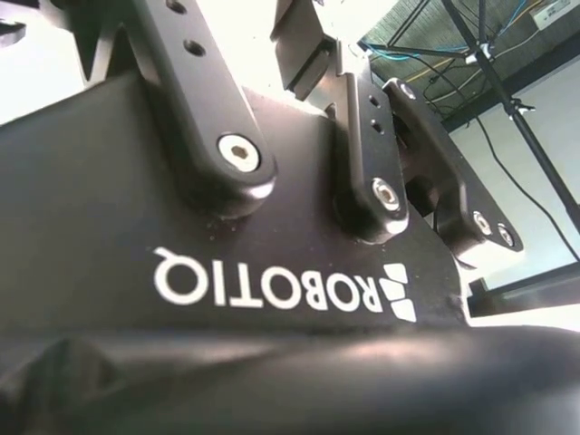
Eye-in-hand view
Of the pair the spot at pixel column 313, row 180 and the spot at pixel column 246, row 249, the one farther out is the spot at pixel column 313, row 180.
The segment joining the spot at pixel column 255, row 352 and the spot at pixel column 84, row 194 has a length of 46mm.
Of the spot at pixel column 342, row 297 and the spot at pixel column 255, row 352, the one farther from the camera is the spot at pixel column 342, row 297.
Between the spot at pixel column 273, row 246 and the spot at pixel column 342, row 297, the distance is 22mm.
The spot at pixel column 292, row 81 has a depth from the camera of 167mm.
